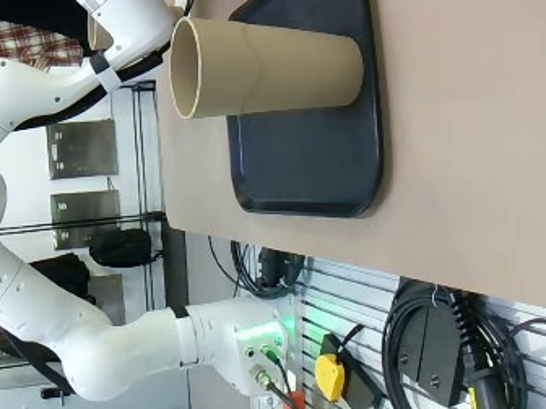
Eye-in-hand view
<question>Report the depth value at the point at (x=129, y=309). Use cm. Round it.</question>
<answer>roughly 443 centimeters</answer>
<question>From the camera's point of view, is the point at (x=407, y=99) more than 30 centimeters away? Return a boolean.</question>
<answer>true</answer>
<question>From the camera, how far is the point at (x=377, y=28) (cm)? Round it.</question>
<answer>roughly 50 centimeters</answer>
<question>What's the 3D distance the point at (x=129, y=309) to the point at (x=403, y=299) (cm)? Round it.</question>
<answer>roughly 402 centimeters</answer>
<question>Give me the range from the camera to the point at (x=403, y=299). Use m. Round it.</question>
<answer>roughly 0.69 meters</answer>
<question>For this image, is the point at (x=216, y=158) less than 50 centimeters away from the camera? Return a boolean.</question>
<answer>false</answer>
